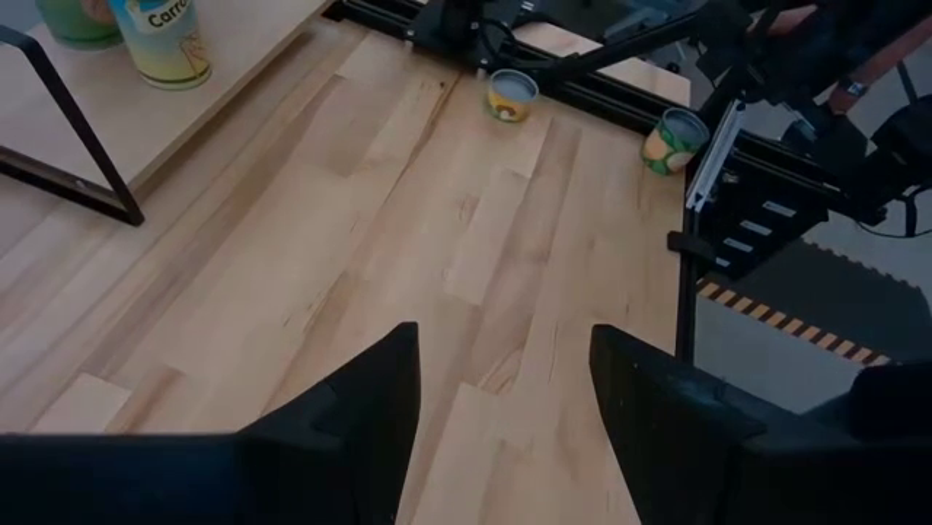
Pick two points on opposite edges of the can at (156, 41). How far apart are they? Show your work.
True size ≈ 6.1 cm
Opposite edges: (130, 49), (198, 31)
Size in pixels = √((198 - 130)² + (49 - 31)²) = 70 px
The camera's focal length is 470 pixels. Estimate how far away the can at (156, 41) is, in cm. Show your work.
Depth = focal length · true size / size in pixels = 470 · 6.1 / 70 = 41.0 cm
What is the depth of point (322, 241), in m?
0.463
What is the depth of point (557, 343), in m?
0.458
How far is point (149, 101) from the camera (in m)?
0.451
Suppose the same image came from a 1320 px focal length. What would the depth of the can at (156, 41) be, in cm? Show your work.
Depth = focal length · true size / size in pixels = 1320 · 6.1 / 70 = 115.0 cm
